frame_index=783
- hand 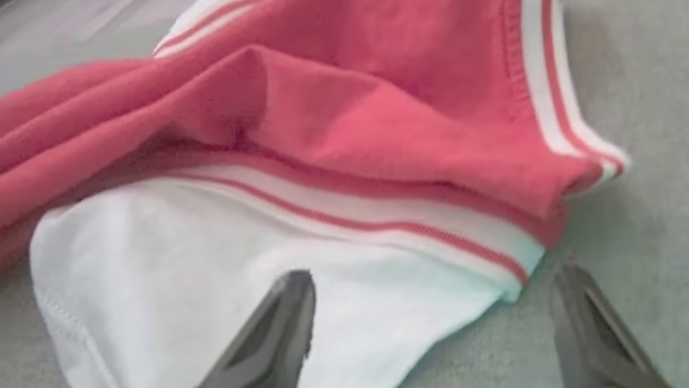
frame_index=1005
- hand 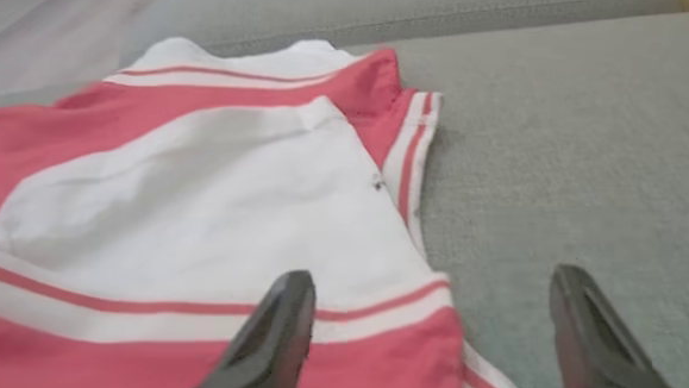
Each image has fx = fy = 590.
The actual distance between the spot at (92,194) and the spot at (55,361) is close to 67 mm.
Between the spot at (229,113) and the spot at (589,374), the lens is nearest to the spot at (589,374).
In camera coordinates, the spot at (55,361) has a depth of 168 mm.
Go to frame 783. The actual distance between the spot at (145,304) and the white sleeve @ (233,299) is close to 22 mm.
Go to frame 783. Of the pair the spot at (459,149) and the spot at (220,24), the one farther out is the spot at (220,24).
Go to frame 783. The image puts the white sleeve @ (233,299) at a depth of 162 mm.
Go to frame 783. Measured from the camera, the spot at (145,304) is 156 mm away.
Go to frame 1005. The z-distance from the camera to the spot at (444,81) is 301 mm.
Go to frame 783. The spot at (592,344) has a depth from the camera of 83 mm.
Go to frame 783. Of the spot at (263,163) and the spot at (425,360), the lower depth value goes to the spot at (425,360).
